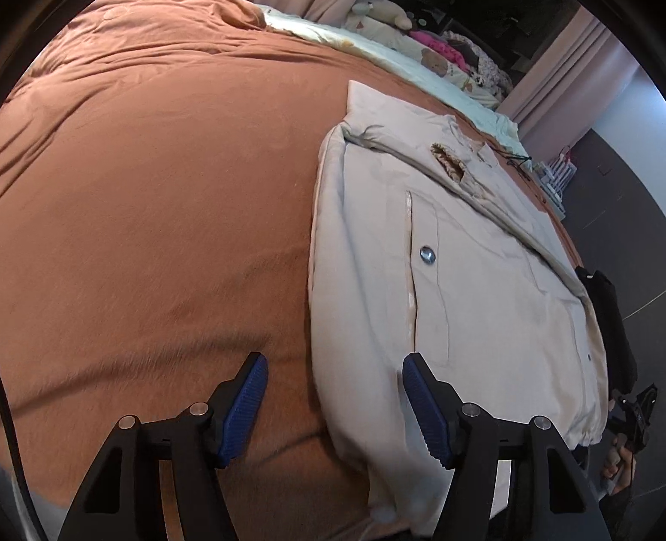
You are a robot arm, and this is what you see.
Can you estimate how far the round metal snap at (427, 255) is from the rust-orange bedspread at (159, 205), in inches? about 7.4 in
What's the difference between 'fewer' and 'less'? 'Fewer' is normally used for things you can count, and 'less' for amounts you can't count.
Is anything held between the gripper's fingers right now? No, nothing is gripped
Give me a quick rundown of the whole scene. A cream-colored garment is laid out on an orange-brown sheet, with part of it hanging over the edge. Two black gripper fingers with blue pads are open in the foreground. Behind are a pale curtain and a pile of mixed fabrics, and a hand holding a dark device shows at the right edge.
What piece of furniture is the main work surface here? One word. Bed
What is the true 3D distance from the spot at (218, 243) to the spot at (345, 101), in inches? about 13.4 in
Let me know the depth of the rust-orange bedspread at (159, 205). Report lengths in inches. about 5.1 in
